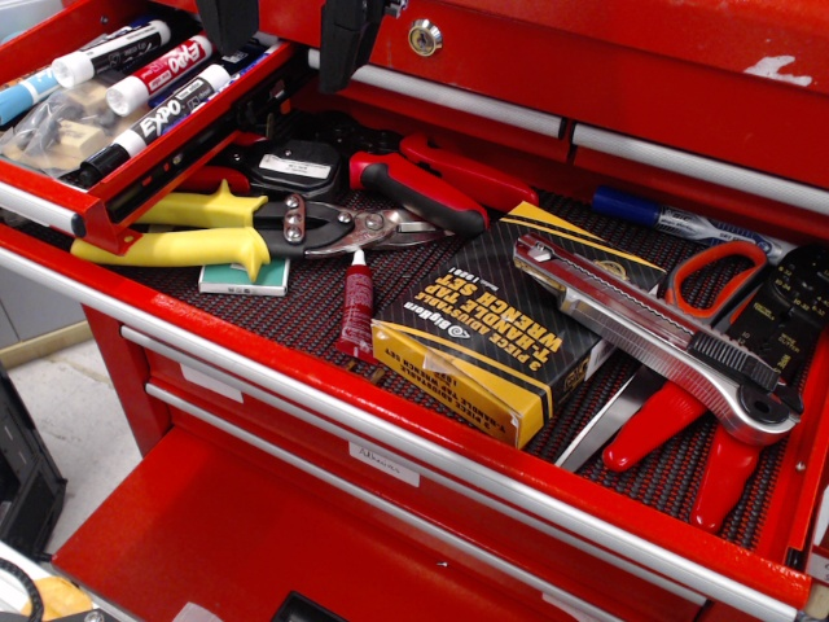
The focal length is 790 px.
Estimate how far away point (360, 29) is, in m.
0.293
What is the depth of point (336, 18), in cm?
29.0
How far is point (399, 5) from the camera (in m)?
0.292
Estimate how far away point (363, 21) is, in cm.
29.3
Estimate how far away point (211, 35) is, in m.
0.324
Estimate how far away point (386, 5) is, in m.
0.289
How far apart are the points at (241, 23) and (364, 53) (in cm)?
5.9
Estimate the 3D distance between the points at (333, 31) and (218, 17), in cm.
5.9
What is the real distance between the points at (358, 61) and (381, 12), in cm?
3.9
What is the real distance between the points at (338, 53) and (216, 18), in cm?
5.9
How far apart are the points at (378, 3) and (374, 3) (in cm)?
0.2
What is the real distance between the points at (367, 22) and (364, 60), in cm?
3.2
